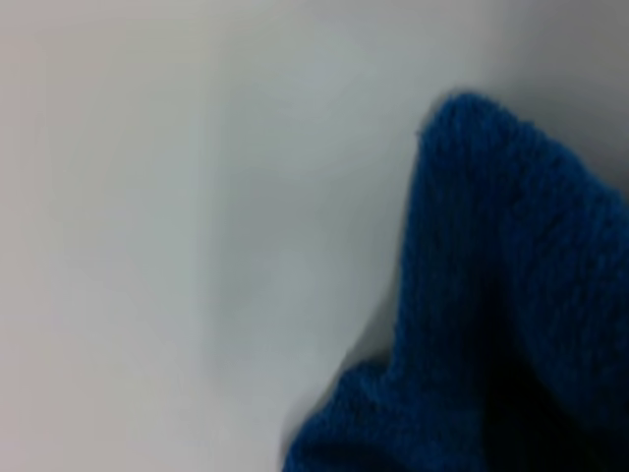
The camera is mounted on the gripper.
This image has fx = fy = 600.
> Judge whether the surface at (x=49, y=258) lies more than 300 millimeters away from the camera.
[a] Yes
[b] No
b
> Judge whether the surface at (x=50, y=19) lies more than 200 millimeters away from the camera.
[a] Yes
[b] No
b
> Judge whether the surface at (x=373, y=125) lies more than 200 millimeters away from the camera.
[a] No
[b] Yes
a
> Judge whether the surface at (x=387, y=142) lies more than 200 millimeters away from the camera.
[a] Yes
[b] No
b
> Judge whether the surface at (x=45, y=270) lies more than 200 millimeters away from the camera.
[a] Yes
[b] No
b
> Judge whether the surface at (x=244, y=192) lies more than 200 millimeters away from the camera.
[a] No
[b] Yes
a
